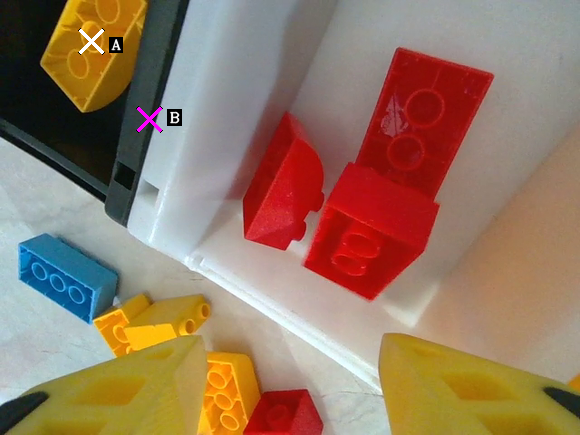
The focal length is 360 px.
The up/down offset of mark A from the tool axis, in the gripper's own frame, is 7.4 cm up.
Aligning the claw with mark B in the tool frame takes 3.9 cm to the left and 5.4 cm up.
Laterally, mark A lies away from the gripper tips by 9.0 cm to the left.
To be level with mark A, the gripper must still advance 11.2 cm.
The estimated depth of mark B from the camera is 9.8 cm.
